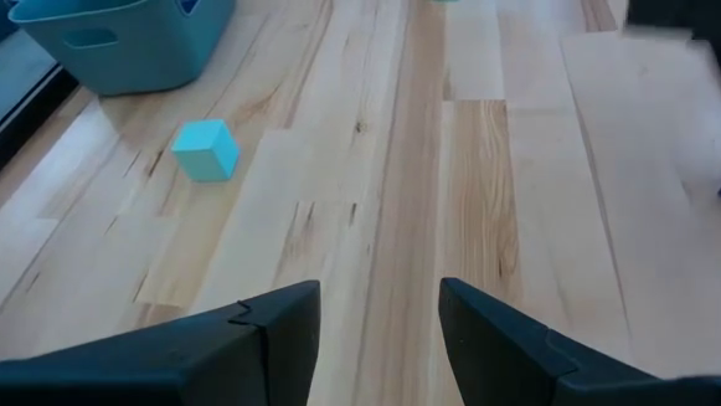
Q: If the gripper moved a little to the left in this view, would it get closer to the little cyan cube at pixel (x=206, y=150)?
A: yes
Q: If the little cyan cube at pixel (x=206, y=150) is the target, is a leftward correction in the camera view the wrong move?
A: no
